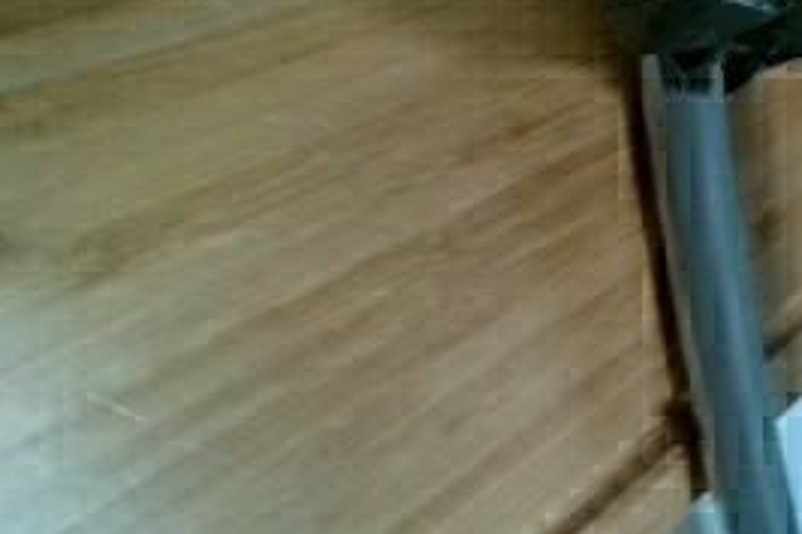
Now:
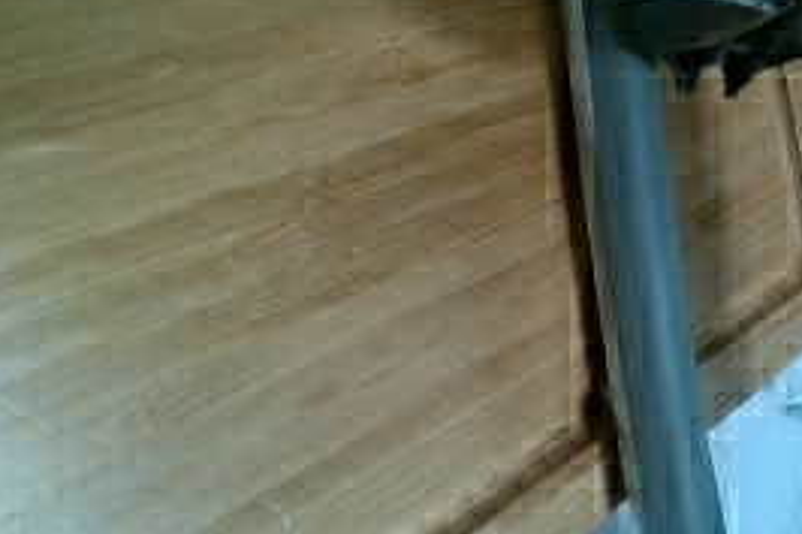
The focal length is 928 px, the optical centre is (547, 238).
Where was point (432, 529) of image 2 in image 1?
[549, 528]
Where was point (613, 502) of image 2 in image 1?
[695, 496]
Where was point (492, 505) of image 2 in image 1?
[593, 506]
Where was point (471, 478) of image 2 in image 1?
[578, 482]
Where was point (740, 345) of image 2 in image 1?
[793, 346]
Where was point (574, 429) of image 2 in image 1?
[663, 429]
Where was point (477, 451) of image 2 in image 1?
[582, 459]
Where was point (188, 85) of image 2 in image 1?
[336, 167]
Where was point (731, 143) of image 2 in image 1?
[785, 158]
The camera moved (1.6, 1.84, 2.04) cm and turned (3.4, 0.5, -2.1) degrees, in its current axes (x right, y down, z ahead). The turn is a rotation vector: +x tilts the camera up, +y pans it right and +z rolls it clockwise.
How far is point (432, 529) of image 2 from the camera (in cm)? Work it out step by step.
Match in image 1: (549, 528)
Lens distortion: small
Corrected for the turn = (549, 528) rotated by (-3.4, -0.5, 2.1) degrees = (529, 589)
Parallax in x = 529 - 432 = 97 px
Pixels from centre = 529 - 547 = -18 px
Depth = (focal length * move right - pixels from centre * move ahead) / parallax = (928 * 1.6 - (-18) * 2.04) / 97 = (1484.8 - (-36.72)) / 97 = 1521.52 / 97 = 15.7 cm
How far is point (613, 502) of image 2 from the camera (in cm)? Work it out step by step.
Match in image 1: (695, 496)
Lens distortion: small
Corrected for the turn = (695, 496) rotated by (-3.4, -0.5, 2.1) degrees = (679, 561)
Parallax in x = 679 - 613 = 66 px
Pixels from centre = 679 - 547 = 132 px
Depth = (focal length * move right - pixels from centre * move ahead) / parallax = (928 * 1.6 - 132 * 2.04) / 66 = (1484.8 - 269.28) / 66 = 1215.52 / 66 = 18.4 cm
